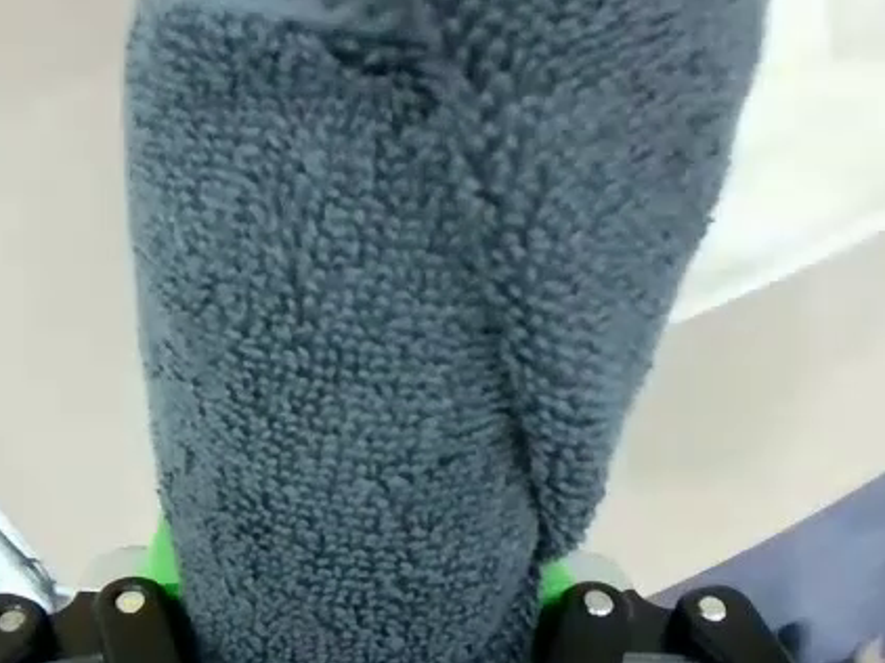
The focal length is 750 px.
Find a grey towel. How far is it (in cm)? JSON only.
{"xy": [422, 277], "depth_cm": 7.4}
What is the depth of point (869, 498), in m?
1.446
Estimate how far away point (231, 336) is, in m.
0.079
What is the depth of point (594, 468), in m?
0.087
